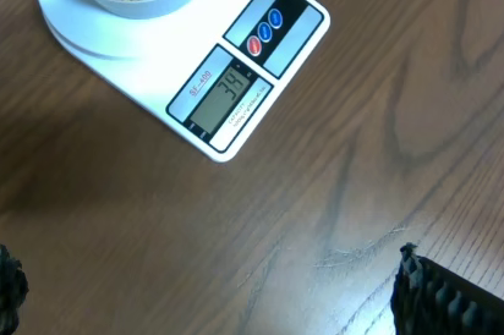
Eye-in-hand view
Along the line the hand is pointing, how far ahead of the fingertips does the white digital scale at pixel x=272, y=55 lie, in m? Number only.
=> 0.236
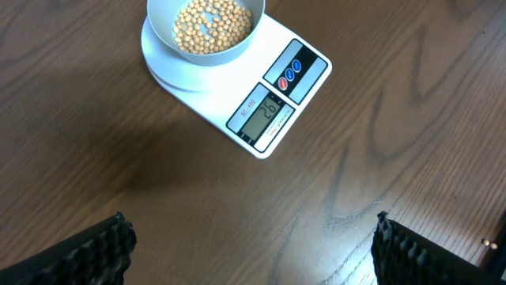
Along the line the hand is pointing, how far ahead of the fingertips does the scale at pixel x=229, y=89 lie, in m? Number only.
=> 0.227
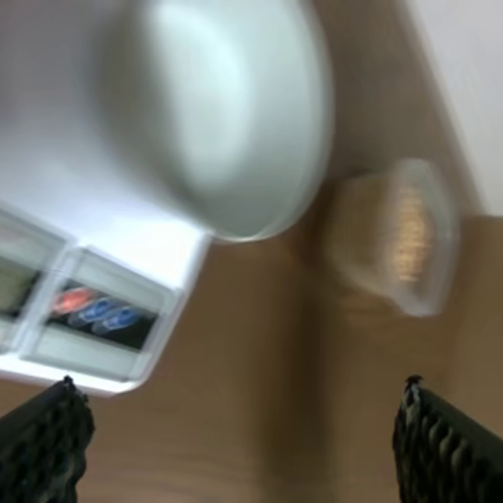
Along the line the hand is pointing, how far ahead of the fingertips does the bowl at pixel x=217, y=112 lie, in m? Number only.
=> 0.180
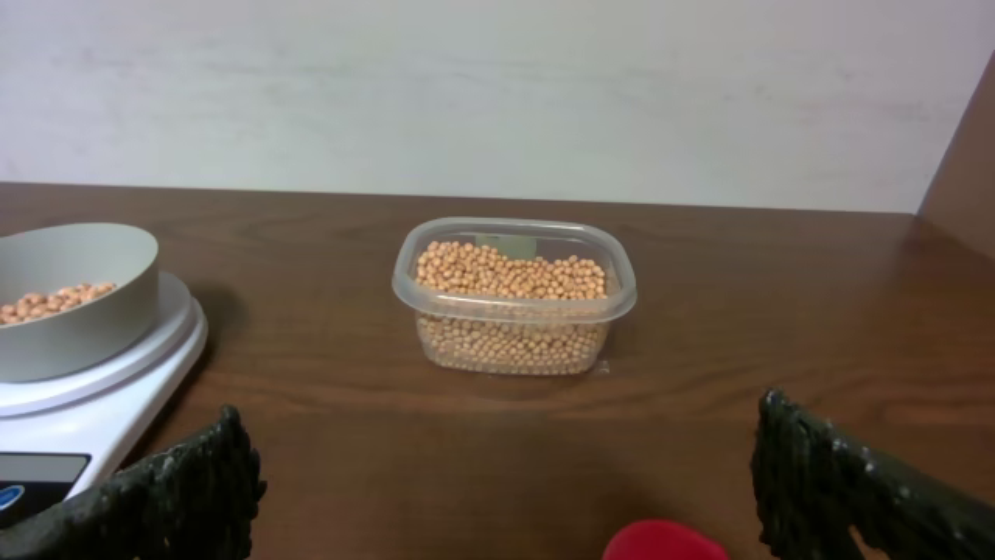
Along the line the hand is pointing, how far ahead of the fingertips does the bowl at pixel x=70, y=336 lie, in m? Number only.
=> 0.154
